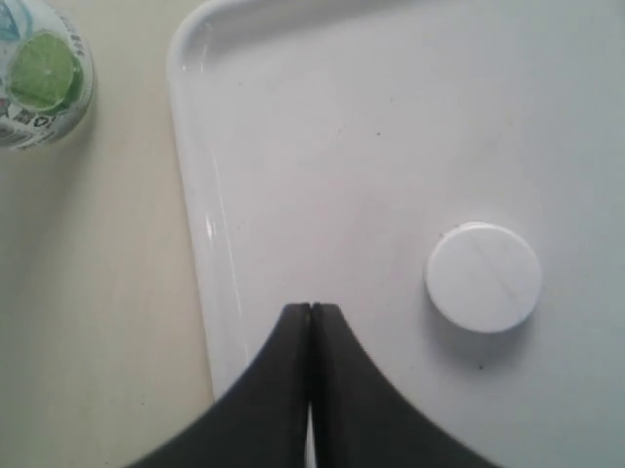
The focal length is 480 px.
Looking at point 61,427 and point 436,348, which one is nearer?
point 436,348

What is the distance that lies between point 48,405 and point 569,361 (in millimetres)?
223

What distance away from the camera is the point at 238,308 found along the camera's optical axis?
0.204 m

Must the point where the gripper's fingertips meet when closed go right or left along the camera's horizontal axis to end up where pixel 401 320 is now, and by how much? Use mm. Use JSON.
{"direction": "right", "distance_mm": 34}

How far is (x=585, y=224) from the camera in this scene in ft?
0.580

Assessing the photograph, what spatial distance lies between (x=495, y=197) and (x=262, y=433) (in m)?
0.145

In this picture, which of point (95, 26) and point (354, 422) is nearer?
point (354, 422)

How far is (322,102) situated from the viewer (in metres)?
0.199

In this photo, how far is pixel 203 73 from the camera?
0.690 ft

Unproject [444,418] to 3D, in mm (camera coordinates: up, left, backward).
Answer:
(-79, -51, -185)

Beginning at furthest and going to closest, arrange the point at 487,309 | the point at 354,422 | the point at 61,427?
the point at 61,427, the point at 487,309, the point at 354,422

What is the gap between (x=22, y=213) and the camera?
0.230 meters

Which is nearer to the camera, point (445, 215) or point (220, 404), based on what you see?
point (220, 404)

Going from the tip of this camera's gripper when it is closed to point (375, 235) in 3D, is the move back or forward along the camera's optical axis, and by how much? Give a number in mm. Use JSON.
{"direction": "forward", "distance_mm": 73}

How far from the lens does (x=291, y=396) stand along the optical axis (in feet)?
0.251

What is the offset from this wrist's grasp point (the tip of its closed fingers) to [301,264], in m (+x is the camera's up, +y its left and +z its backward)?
(0.010, 0.005, -0.080)

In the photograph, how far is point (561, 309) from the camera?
0.178 metres

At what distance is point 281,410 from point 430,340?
0.127 meters

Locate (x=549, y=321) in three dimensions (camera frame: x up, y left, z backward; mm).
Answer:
(-40, -88, -178)

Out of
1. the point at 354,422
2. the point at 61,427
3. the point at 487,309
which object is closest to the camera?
the point at 354,422

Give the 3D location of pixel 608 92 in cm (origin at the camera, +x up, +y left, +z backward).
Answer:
(4.4, -10.8, -17.6)

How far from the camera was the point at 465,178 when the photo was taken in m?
0.186

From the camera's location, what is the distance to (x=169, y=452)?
0.198ft

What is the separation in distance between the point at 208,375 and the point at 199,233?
0.061 m

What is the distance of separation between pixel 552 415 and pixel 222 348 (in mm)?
129

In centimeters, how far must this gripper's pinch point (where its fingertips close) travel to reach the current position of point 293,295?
8.0

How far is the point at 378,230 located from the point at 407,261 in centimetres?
1.7
